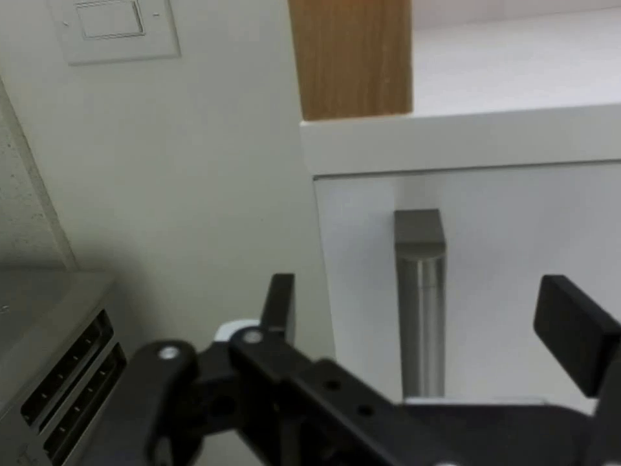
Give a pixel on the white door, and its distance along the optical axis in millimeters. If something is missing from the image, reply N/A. (510, 233), 173 mm
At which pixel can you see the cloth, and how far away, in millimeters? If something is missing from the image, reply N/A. N/A
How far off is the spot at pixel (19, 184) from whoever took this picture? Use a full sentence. Relative to the camera, the spot at pixel (19, 184) sits at a depth of 576 mm.
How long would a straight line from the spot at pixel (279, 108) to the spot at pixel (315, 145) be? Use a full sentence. The segment joining the spot at pixel (279, 108) and the spot at pixel (315, 145) has a length of 373 mm.
